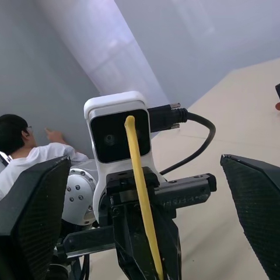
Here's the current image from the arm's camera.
Measured point to point, the seated person at column 17, row 153 and pixel column 241, row 170 are 124.3 centimeters apart.
In the real scene, pixel column 45, row 171 and pixel column 168, row 256 are separated by 6.7 centimeters, point to point.
From the viewpoint of this photo, the seated person at column 17, row 153 is 113.7 centimeters away.
The real-world distance between pixel column 160, row 111 and pixel column 10, row 129 is approximately 115.4 centimeters.
Measured from the camera, the closer of pixel column 241, row 170 and pixel column 10, row 129 is pixel column 241, row 170.
Given pixel column 160, row 111 and pixel column 264, row 185, the farther one from the lens is pixel column 160, row 111.
From the lens, pixel column 168, row 256 is about 10.4 centimeters away.
